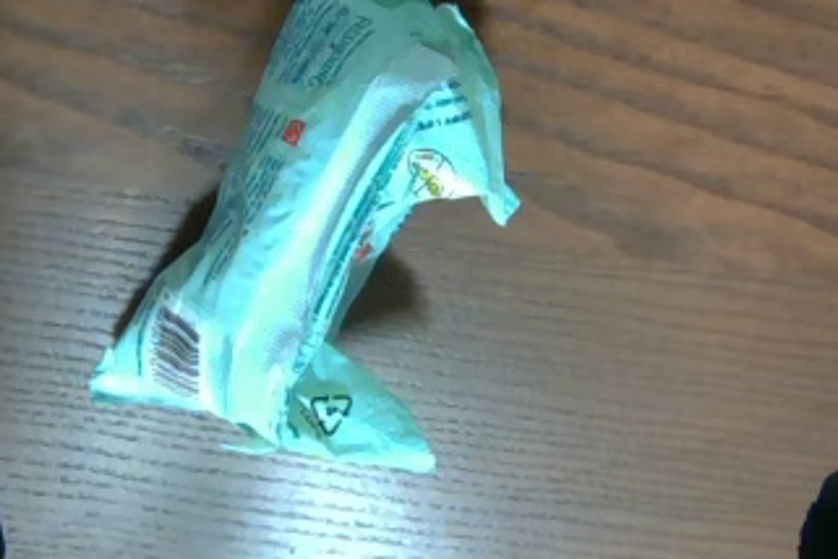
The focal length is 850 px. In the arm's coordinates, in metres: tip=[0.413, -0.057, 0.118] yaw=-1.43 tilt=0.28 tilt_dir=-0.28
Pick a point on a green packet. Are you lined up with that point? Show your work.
Green packet: at (374, 113)
Where the gripper would land: (345, 306)
Offset right in the image ≈ 0.006 m
Offset up in the image ≈ 0.040 m
Image right, in the arm's axes = (cos(yaw), sin(yaw)) = (cos(-1.43), sin(-1.43)) = (0.140, -0.990)
Image up, in the arm's axes = (-sin(yaw), cos(yaw)) = (0.990, 0.140)
Move = offset right × image right + offset up × image up = 0.006 × (0.140, -0.990) + 0.040 × (0.990, 0.140) = (0.040, 0.000) m
Goal = tip + move = (0.413, -0.057) + (0.040, 0.000) = (0.453, -0.057) m
Distance to move = √(0.040² + 0.000²) = 0.040 m
Lined up (within 0.02 m)? 0.040 ≥ 0.02, so no
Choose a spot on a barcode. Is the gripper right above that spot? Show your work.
Barcode: at (176, 335)
Where the gripper would land: (345, 306)
Offset right in the image ≈ -0.035 m
Offset up in the image ≈ -0.008 m
Image right, in the arm's axes = (cos(yaw), sin(yaw)) = (cos(-1.43), sin(-1.43)) = (0.140, -0.990)
Image up, in the arm's axes = (-sin(yaw), cos(yaw)) = (0.990, 0.140)
Move = offset right × image right + offset up × image up = -0.035 × (0.140, -0.990) + (-0.008) × (0.990, 0.140) = (-0.013, 0.034) m
Goal = tip + move = (0.413, -0.057) + (-0.013, 0.034) = (0.400, -0.023) m
Distance to move = √((-0.013)² + 0.034²) = 0.036 m
Lined up (within 0.02 m)? 0.036 ≥ 0.02, so no
